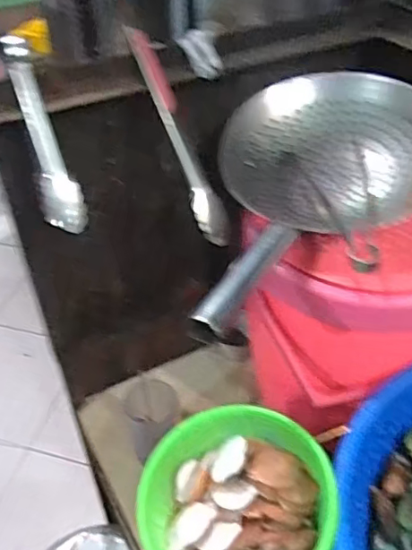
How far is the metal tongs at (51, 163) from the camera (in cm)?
68.9
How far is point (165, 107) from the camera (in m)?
0.716
